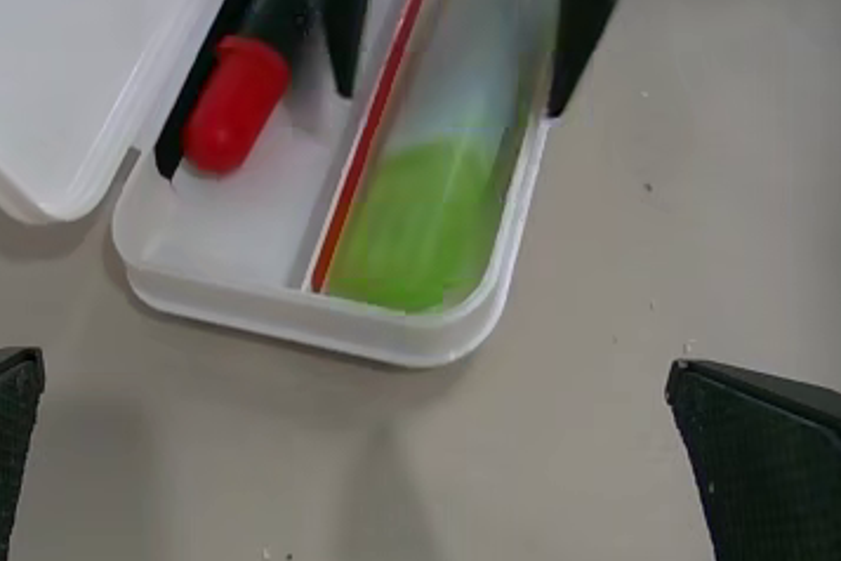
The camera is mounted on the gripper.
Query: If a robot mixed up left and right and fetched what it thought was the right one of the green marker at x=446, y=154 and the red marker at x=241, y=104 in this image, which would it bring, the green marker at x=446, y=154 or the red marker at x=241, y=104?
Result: the red marker
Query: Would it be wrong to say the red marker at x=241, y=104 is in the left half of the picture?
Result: no
